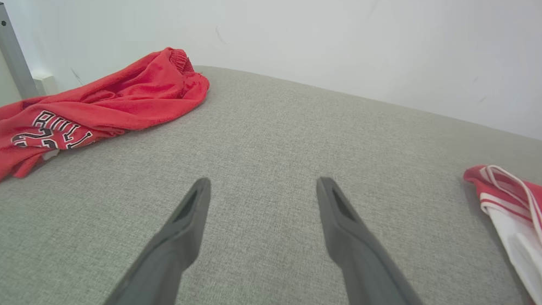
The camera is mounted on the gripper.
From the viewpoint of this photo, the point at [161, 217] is 19.4 centimeters away.
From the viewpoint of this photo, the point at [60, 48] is 73.9 centimeters away.
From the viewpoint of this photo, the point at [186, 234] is 8.0 centimeters away.
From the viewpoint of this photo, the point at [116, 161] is 24.0 centimeters away.
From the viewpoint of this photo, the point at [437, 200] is 23.4 centimeters away.
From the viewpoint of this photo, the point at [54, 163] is 23.6 centimeters away.
